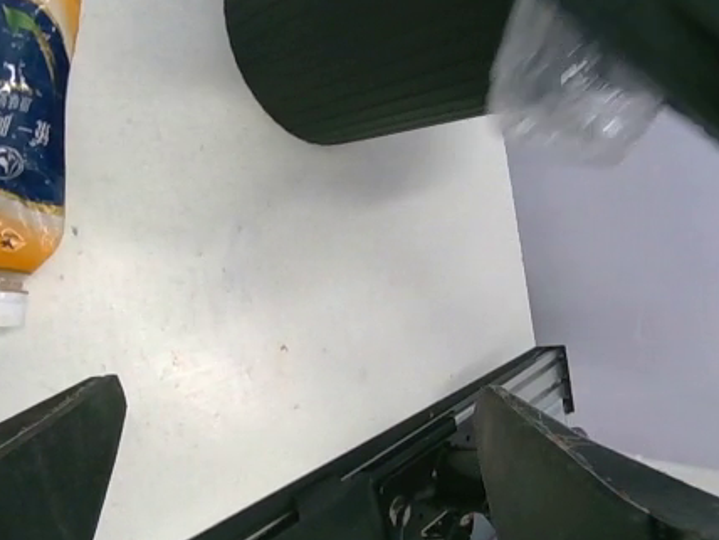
Can you tell how far the bin located at 372,27 is from the camera (cm)? Reply in plain English. It's 43.1cm away.
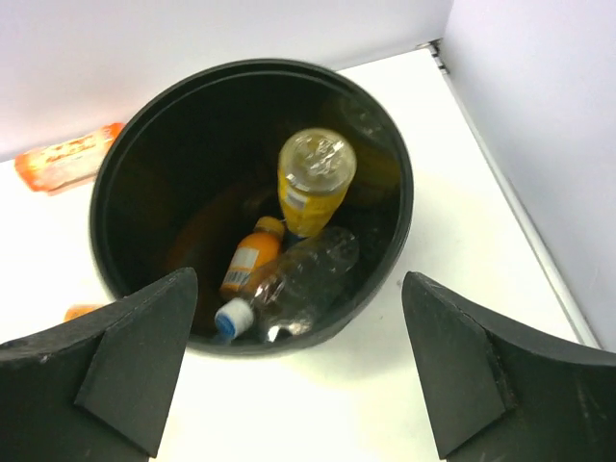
Can you tell how far the small orange bottle located at 248,258 is from the camera (cm)? Reply in plain English. It's 42.6cm away.
